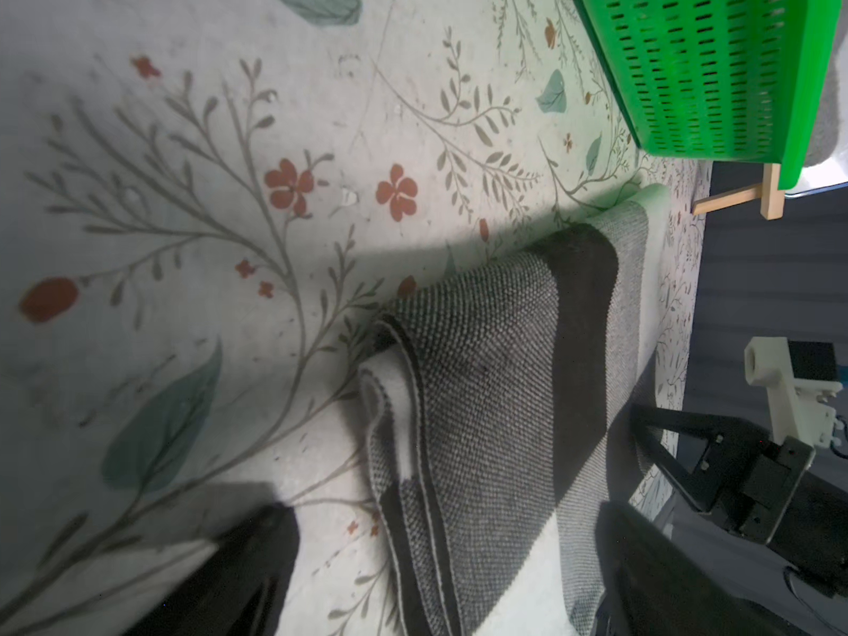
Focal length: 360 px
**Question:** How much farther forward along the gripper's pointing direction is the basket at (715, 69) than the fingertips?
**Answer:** Approximately 15.9 centimeters

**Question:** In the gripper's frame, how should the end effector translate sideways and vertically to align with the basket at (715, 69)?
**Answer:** Right 14.4 centimeters, then up 11.2 centimeters

